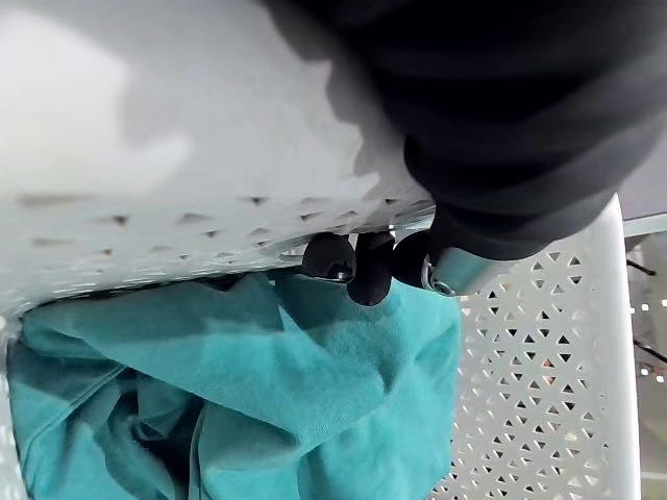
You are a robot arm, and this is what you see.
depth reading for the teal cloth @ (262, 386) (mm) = 118
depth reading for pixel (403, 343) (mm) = 134
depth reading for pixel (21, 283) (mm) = 84
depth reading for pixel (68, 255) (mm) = 71
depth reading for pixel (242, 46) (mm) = 37
